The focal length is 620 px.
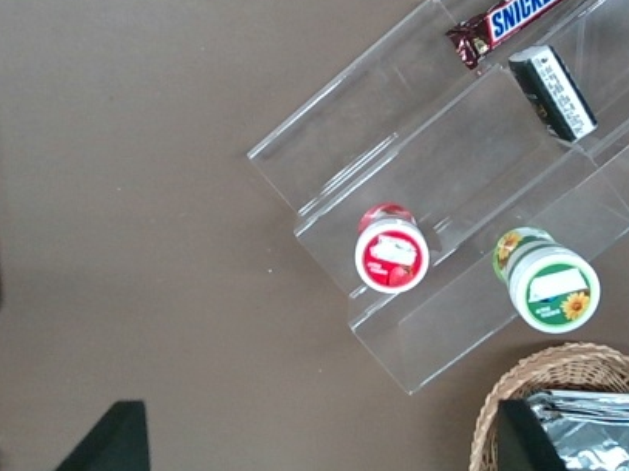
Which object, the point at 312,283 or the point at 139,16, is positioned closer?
the point at 139,16

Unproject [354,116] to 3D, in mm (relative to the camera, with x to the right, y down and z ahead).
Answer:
(39, -114, 583)

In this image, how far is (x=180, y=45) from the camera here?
57.8 centimetres

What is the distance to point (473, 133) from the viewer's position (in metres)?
0.579

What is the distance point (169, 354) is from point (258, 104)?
0.911 feet

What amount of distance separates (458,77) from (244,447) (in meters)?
0.445

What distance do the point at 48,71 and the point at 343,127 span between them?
0.927 feet

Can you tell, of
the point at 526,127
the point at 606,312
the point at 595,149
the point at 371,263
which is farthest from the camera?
the point at 606,312

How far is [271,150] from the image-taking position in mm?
595

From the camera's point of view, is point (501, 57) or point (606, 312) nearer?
point (501, 57)

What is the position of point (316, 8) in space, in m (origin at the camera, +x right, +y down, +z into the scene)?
(0.001, -0.212, 0.561)

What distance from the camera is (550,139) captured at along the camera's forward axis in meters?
0.566

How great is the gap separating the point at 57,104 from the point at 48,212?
10.8 centimetres

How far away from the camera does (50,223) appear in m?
0.635

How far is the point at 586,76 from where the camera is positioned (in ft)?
1.815

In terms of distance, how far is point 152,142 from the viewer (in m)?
0.606

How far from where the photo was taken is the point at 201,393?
26.42 inches

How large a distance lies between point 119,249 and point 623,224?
47.3 centimetres

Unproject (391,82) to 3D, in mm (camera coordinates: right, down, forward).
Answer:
(73, -146, 572)

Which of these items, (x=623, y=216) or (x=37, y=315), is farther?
(x=37, y=315)

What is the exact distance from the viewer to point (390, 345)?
1.950 feet

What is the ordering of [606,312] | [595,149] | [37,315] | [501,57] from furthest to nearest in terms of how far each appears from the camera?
[37,315], [606,312], [501,57], [595,149]

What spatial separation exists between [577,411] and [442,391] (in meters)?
0.135
